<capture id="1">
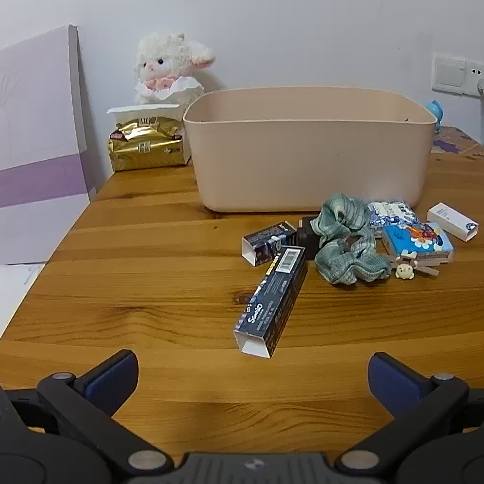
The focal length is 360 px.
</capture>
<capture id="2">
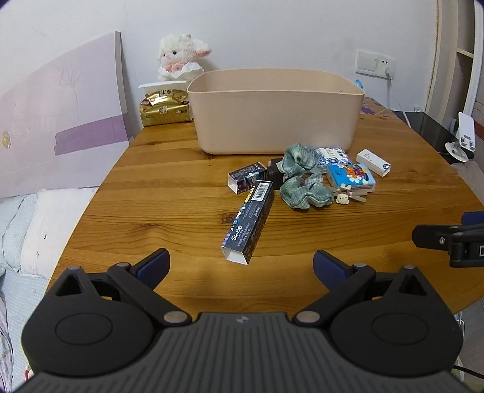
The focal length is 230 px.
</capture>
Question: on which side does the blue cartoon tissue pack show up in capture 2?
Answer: right

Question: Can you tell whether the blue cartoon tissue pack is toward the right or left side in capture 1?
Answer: right

